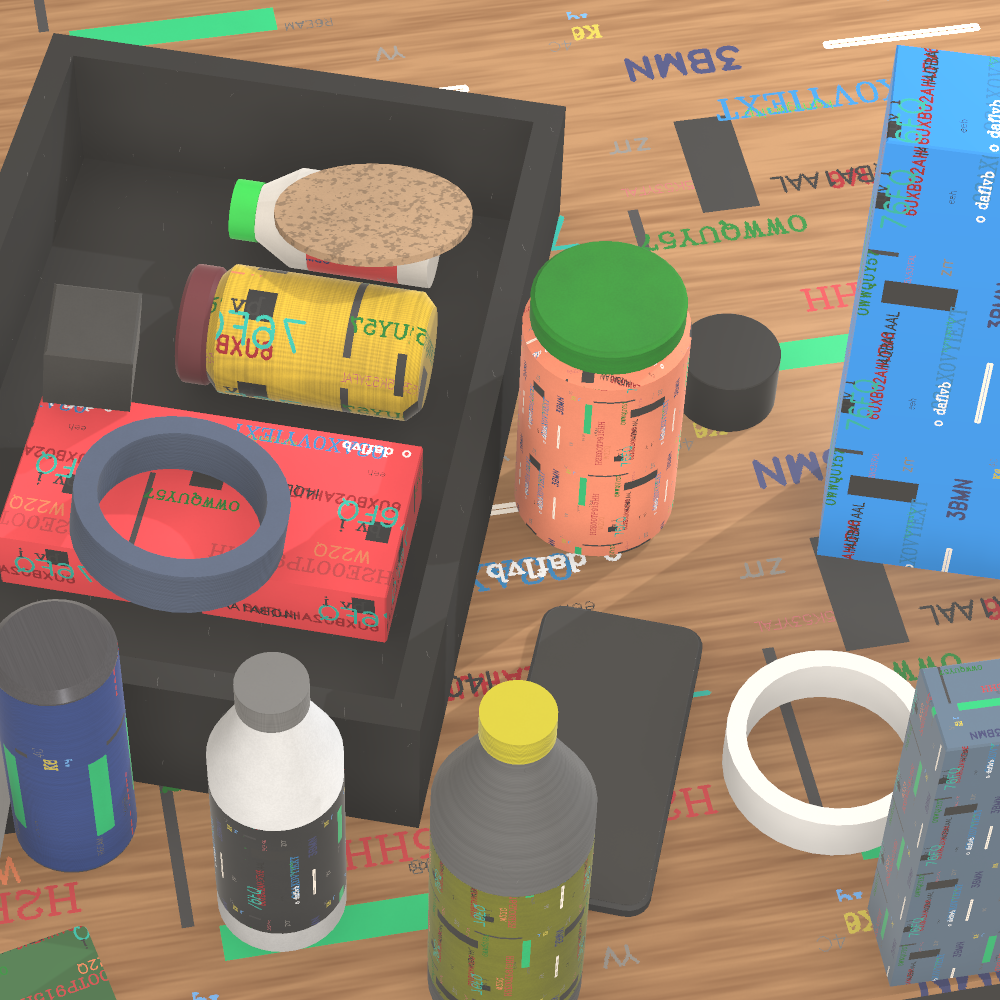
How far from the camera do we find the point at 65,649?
130.8 cm

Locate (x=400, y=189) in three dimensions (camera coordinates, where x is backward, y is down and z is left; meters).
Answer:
(-1.574, -0.151, 0.048)

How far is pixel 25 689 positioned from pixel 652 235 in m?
0.487

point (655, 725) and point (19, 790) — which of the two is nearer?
point (19, 790)

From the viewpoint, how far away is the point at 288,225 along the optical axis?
154.2 centimetres

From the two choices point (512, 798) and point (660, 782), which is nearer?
point (512, 798)

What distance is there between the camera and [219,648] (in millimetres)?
1471

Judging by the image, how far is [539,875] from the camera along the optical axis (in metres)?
1.252

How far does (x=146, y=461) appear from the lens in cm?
147.4

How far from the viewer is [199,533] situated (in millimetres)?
1468

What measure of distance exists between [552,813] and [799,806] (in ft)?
0.640

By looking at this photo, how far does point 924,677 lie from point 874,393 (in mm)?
204

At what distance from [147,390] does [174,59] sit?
171 millimetres

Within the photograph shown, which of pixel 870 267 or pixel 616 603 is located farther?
pixel 616 603

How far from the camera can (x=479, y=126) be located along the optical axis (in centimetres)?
159.5

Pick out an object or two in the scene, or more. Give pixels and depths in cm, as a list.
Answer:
- cylinder (731, 372): 154.5 cm

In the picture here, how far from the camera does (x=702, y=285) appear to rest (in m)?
1.623

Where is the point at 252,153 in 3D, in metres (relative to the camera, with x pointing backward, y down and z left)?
(-1.639, -0.176, 0.125)
